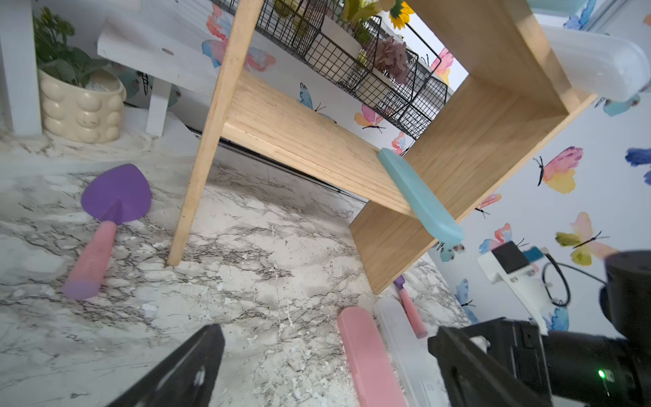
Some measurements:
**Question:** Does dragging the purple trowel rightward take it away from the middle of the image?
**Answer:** no

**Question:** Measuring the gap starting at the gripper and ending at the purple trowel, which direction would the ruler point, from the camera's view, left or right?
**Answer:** left

